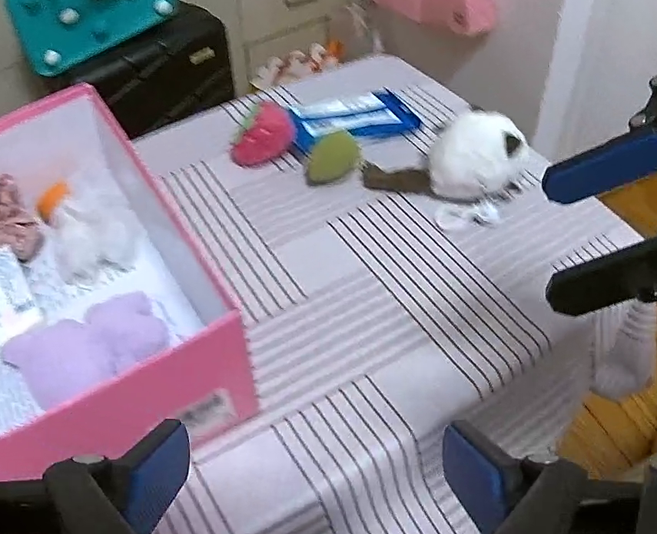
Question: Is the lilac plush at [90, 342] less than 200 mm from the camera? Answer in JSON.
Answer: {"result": false}

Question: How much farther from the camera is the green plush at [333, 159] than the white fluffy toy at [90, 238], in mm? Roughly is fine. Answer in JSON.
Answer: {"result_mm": 78}

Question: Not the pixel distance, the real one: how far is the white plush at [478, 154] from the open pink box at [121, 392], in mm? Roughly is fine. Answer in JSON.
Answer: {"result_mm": 326}

